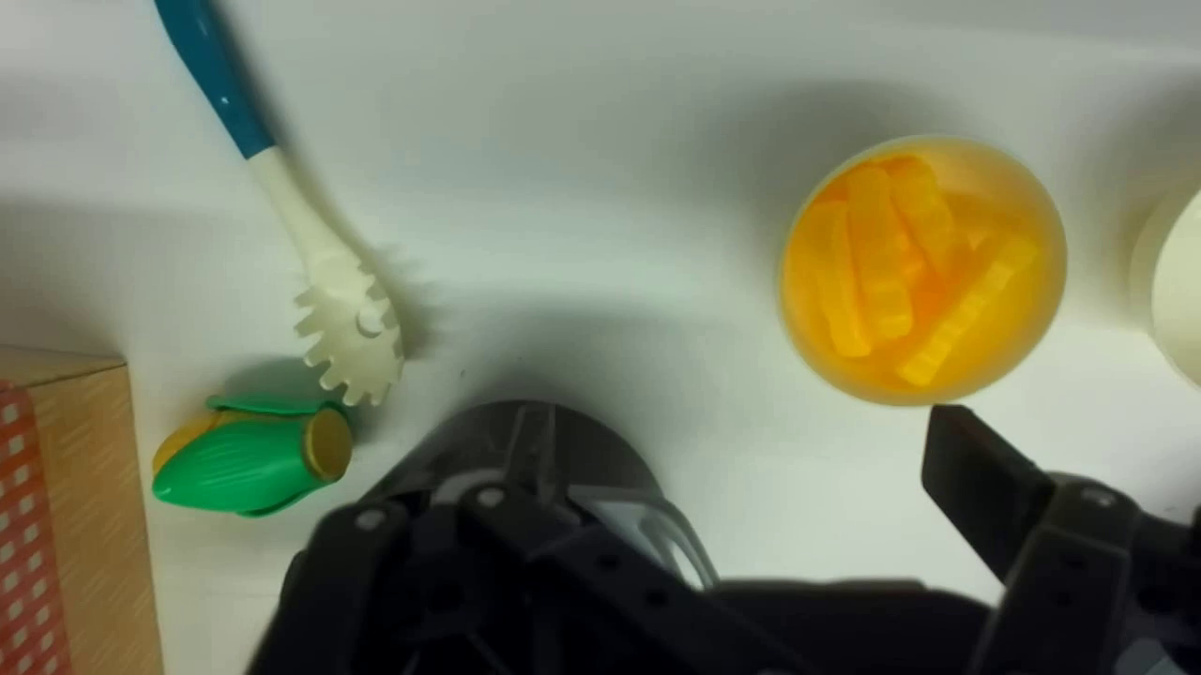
The yellow-orange bowl or the dark pot: which one is farther away from the camera? Reply in plain English.
My answer is the dark pot.
In this picture, how far from the camera is the pasta spoon? Reply in plain English.
About 24.9 cm.
What's the distance to the green corn toy from the camera position? Reply in plain English.
Maybe 24.0 cm.
How wide must the gripper open to fit around the green corn toy? Reply in plain English.
4.5 cm wide.
